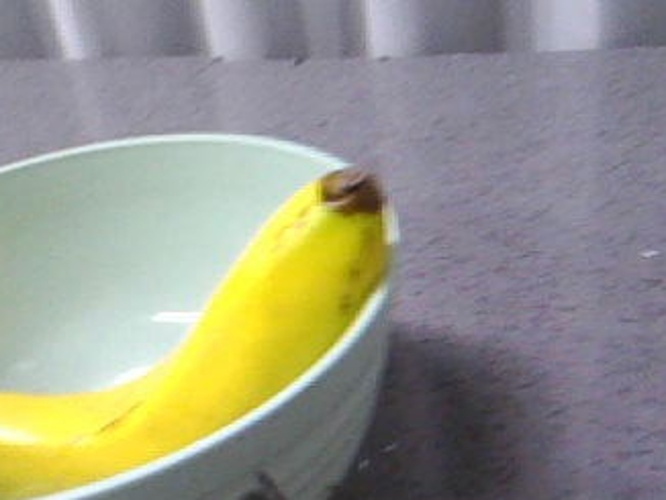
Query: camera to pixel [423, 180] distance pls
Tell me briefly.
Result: From the viewpoint of this photo, pixel [423, 180] is 52.8 cm away.
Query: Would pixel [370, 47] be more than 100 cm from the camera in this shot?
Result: No
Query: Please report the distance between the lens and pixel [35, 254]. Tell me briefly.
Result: Pixel [35, 254] appears at a camera distance of 37.7 cm.
